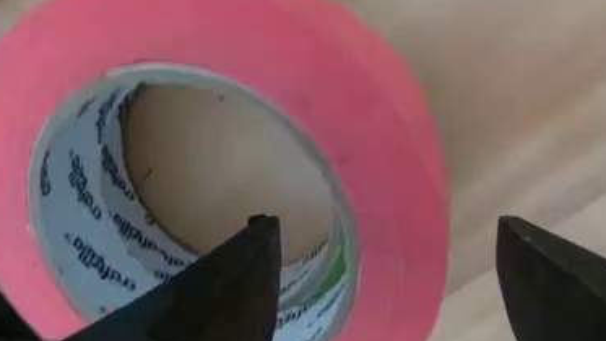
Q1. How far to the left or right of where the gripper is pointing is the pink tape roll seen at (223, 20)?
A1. left by 3 cm

